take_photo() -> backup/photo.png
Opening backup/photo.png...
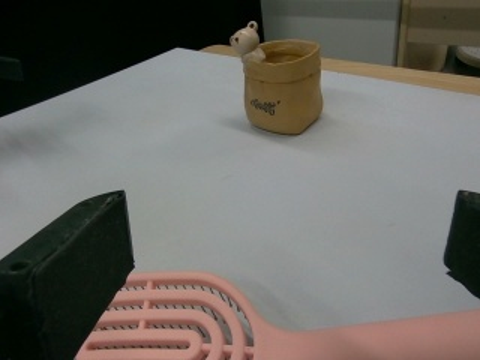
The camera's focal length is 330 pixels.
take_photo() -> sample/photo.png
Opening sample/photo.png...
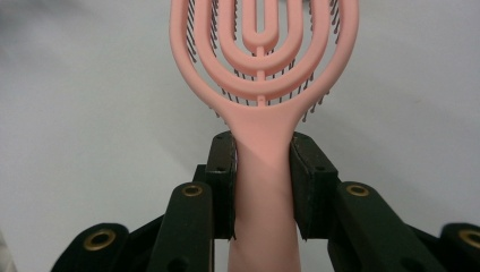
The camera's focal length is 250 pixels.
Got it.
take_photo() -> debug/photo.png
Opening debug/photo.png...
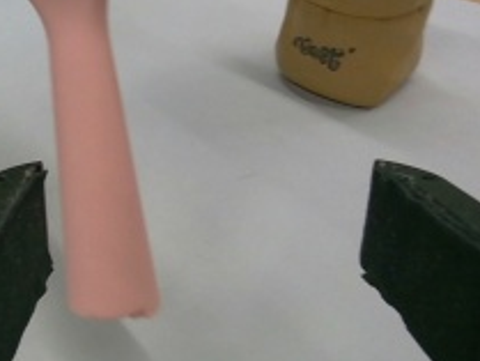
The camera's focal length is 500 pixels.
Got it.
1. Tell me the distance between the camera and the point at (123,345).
About 19.6 centimeters
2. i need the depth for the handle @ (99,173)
About 14.2 centimeters
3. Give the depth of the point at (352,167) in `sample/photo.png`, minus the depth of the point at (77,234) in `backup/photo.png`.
9.4 centimeters
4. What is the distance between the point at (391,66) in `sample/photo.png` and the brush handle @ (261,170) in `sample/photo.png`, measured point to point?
About 17.8 centimeters
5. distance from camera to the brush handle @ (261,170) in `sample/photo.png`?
About 8.8 centimeters
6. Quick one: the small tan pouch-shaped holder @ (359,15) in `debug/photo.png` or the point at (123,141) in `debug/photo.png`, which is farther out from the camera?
The small tan pouch-shaped holder @ (359,15) in `debug/photo.png`
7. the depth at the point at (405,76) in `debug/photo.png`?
About 30.5 centimeters
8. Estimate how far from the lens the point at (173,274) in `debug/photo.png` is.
About 22.1 centimeters
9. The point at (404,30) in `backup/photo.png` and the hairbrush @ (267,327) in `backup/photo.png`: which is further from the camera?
The point at (404,30) in `backup/photo.png`
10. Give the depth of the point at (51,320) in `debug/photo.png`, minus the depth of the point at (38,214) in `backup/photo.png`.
-10.8 centimeters
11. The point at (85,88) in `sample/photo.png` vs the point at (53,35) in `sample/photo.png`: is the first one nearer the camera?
Yes
